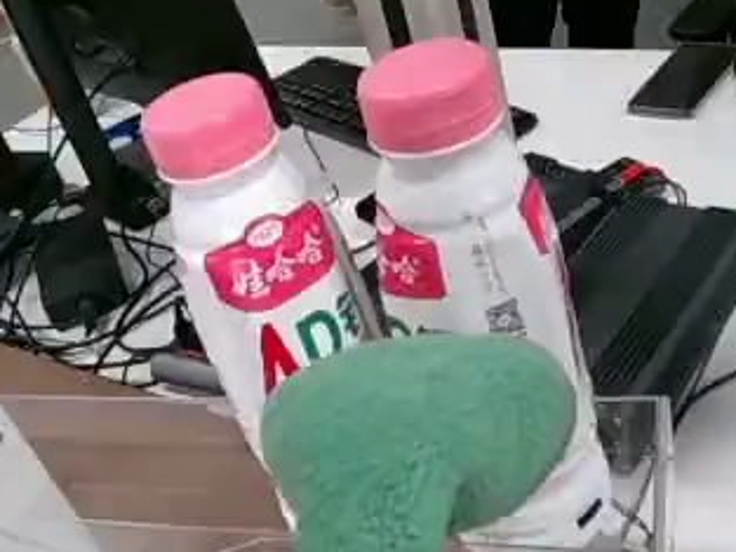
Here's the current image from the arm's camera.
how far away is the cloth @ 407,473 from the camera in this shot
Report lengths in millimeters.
It's roughly 140 mm from the lens.

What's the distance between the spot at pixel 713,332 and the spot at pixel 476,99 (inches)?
Roughly 18.9 in in a straight line.

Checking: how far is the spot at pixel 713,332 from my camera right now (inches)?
26.2 in.

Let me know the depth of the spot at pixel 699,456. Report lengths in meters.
The camera is 0.605 m from the spot at pixel 699,456.

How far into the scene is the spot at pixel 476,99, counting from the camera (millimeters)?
Estimated at 251 mm.

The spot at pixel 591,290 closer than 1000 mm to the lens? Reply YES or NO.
YES

